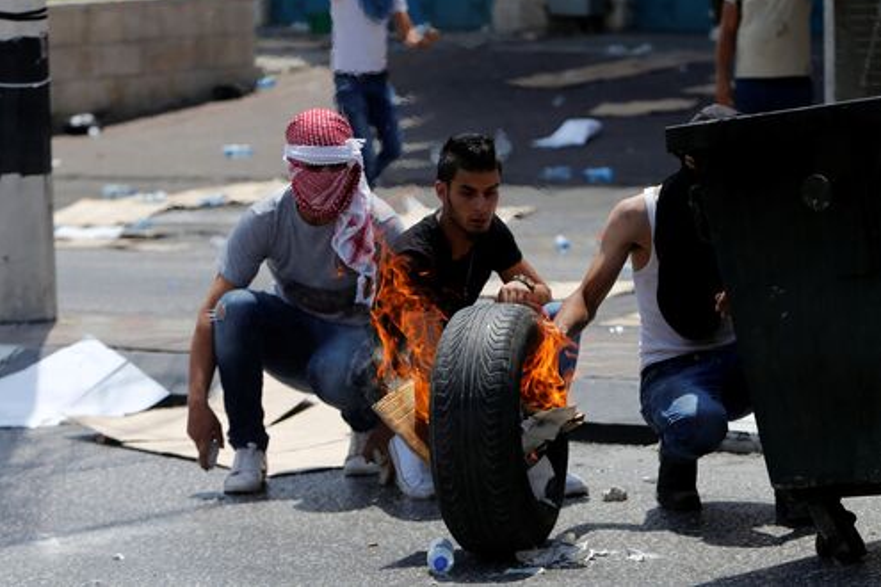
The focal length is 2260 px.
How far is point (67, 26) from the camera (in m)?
15.98
